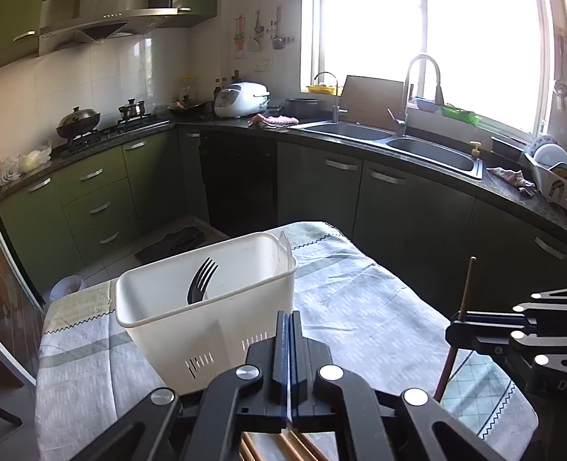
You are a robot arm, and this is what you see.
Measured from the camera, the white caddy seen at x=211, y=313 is 7 inches away.
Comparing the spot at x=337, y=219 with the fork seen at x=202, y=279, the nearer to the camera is the fork seen at x=202, y=279.
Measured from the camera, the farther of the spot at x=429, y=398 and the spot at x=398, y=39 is the spot at x=398, y=39.
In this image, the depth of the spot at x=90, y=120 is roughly 49 inches.
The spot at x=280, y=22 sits 54 inches from the camera.
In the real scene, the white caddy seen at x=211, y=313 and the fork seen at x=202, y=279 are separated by 2 inches, point to point.
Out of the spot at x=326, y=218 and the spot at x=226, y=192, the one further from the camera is the spot at x=226, y=192.
